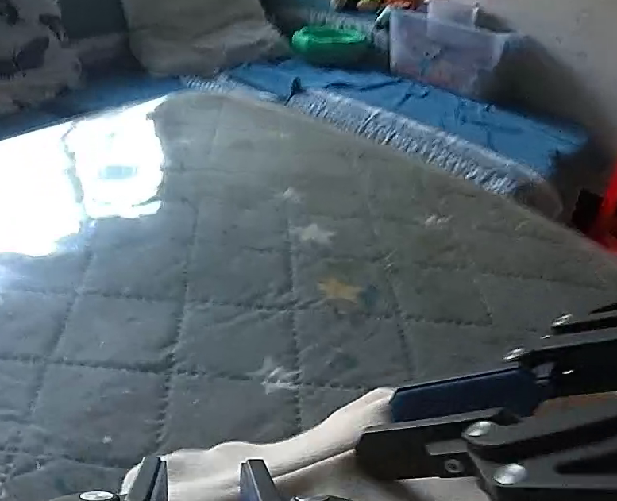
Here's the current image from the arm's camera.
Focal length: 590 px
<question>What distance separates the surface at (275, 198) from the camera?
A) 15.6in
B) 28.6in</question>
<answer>A</answer>
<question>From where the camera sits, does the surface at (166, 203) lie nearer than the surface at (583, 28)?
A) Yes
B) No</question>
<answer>A</answer>
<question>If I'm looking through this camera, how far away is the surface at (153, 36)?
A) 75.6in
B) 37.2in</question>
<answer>A</answer>
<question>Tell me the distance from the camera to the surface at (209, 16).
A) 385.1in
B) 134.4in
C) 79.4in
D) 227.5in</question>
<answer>C</answer>
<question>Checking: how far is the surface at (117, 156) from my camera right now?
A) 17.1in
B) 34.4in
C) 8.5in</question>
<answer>A</answer>
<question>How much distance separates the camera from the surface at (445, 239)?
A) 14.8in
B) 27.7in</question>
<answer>A</answer>
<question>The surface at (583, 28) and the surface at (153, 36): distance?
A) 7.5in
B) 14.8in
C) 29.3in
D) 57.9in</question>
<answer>D</answer>
